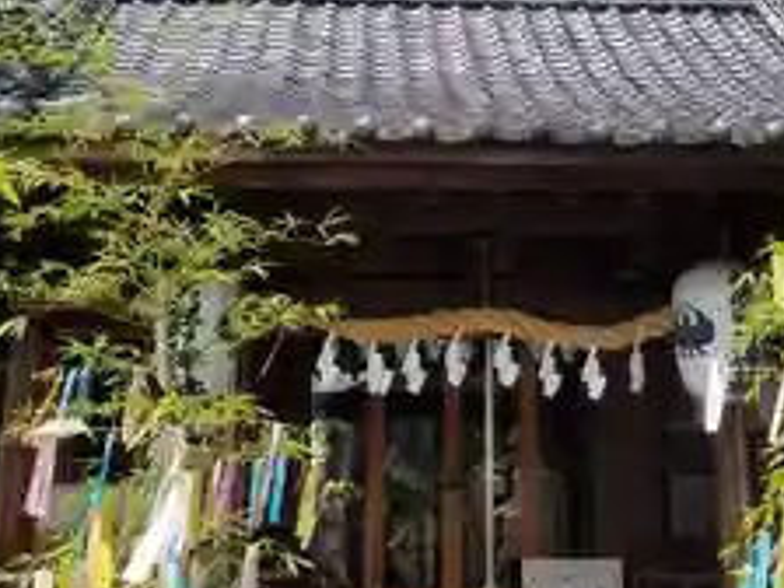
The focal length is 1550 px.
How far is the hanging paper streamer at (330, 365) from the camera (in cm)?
735.2
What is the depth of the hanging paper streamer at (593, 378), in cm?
742.2
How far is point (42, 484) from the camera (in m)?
6.117
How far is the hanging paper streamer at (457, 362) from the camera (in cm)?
750.6
